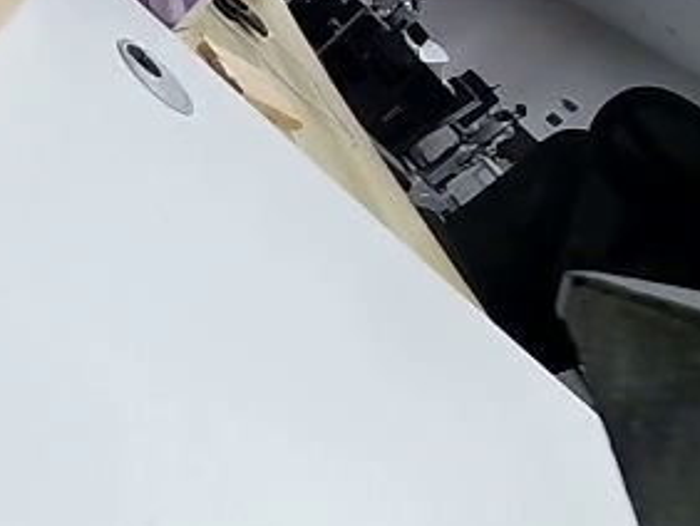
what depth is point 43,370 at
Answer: 7.0 inches.
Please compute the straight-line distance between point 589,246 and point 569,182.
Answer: 5.6 inches.
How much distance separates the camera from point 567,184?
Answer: 56.2 inches.
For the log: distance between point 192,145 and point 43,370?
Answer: 8.9 inches.
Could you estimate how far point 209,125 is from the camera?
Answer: 17.1 inches.
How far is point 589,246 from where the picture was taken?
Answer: 52.9 inches.
